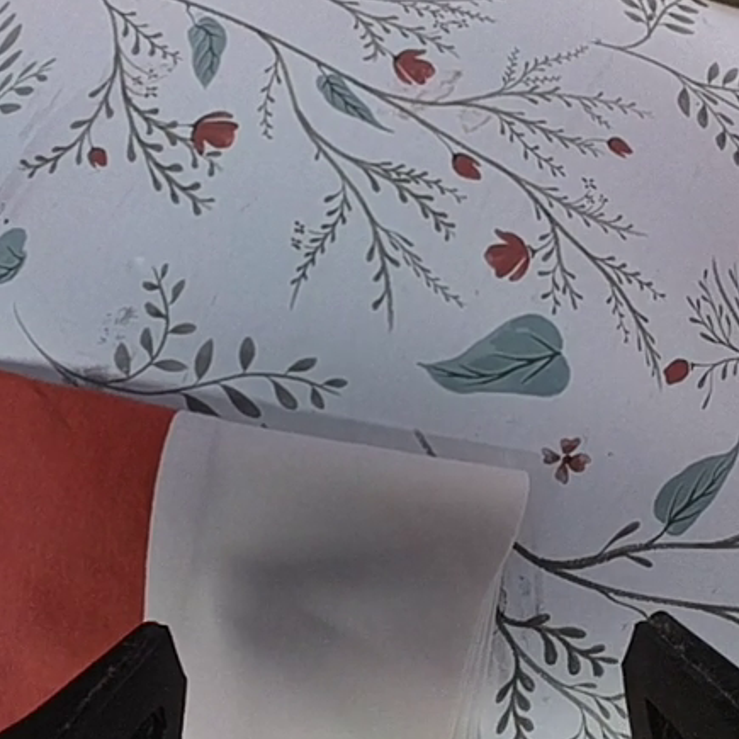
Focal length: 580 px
the red cloth located at [4, 486] z distance from camera - 4 inches
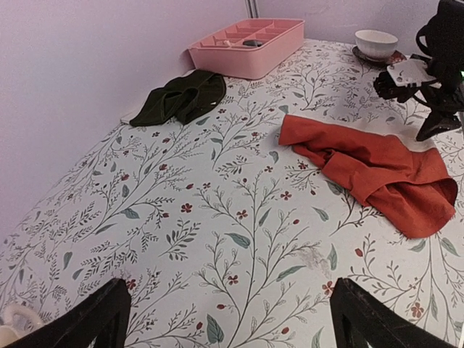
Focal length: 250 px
the red cloth located at [408, 184] z distance from camera - 10 inches
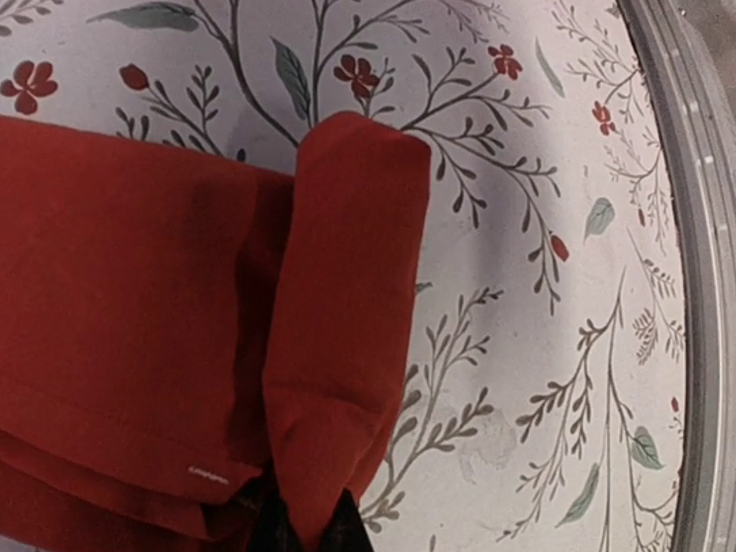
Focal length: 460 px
the red cloth located at [126, 324] z distance from camera - 4 inches
